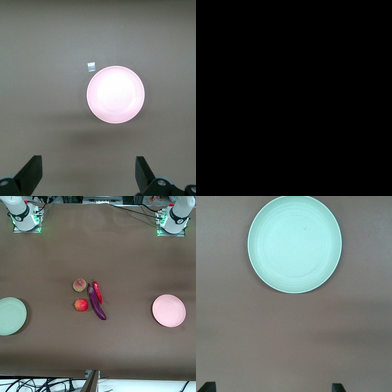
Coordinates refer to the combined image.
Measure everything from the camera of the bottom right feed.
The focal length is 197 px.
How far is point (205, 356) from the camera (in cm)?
59.2
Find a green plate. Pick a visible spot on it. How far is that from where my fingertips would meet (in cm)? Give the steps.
Where the fingertips would meet: at (275, 387), depth: about 16.4 cm
Green plate: at (294, 243), depth: about 48.7 cm
Ahead = object depth - fingertip depth = 48.7 - 16.4 = 32.3 cm
Right of the fingertips: about 2.6 cm
Down from the fingertips: about -24.0 cm
Straight-line distance = sqrt(ahead^2 + right^2 + down^2) = sqrt(32.3^2 + 2.6^2 + (-24.0)^2) = 40.3 cm
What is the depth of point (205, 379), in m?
0.616
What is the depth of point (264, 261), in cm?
49.7
